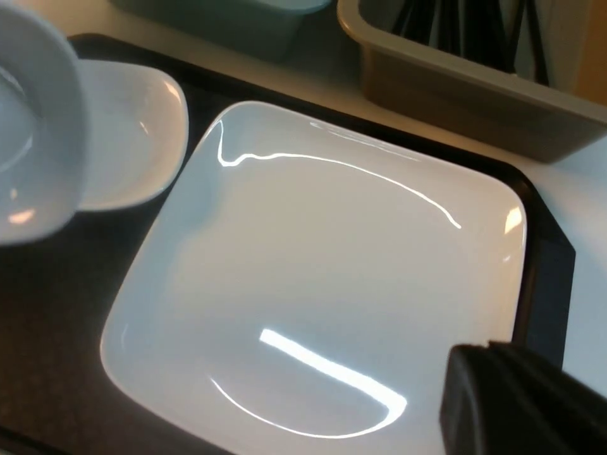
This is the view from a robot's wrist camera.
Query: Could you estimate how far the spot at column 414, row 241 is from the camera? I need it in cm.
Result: It's 41.3 centimeters away.
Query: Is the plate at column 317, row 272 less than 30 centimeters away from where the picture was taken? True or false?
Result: false
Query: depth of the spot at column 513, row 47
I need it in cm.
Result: Looks like 50.6 centimeters.
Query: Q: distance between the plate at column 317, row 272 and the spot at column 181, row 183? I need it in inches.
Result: Estimated: 4.5 inches.
